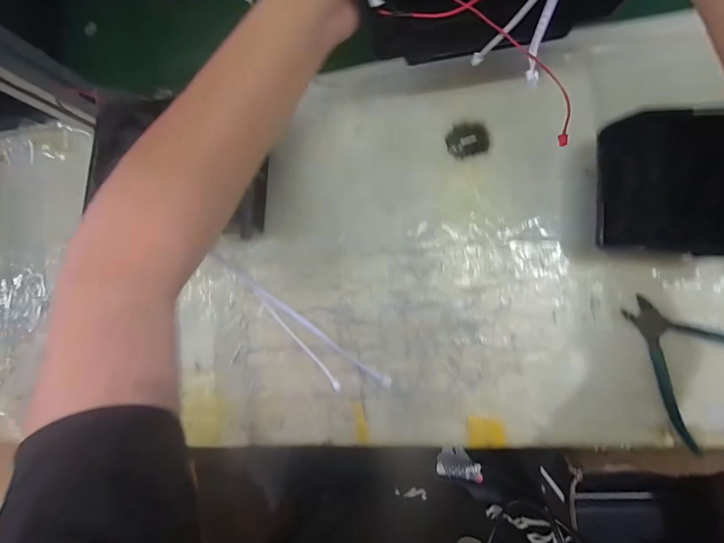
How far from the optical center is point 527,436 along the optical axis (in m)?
0.341

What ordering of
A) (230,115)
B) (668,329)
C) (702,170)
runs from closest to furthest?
(230,115), (702,170), (668,329)

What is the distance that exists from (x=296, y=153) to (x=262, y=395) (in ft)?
0.921

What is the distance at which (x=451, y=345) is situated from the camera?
360 millimetres

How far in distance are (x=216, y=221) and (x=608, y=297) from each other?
0.371 m

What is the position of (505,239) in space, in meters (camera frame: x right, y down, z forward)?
(0.151, -0.033, 0.356)

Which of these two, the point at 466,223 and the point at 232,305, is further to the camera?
the point at 232,305

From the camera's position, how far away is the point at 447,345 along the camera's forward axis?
14.20 inches

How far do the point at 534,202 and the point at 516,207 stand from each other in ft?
0.062

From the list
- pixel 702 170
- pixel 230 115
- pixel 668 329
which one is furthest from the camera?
pixel 668 329

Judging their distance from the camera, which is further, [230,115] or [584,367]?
[584,367]

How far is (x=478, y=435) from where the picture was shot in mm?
351

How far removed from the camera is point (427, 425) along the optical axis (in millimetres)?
358

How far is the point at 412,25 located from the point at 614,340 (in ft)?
1.243

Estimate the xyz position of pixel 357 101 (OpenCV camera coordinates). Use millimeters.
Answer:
(-5, -190, 377)

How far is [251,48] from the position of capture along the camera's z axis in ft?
0.685

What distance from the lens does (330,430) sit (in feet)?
1.241

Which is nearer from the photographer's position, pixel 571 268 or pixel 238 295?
pixel 571 268

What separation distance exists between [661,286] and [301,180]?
0.384 m

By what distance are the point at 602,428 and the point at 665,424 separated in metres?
0.053

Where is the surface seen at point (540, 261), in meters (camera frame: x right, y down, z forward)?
(0.185, -0.010, 0.349)

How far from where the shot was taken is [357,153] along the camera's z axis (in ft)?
1.261

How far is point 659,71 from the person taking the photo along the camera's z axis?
1.099ft
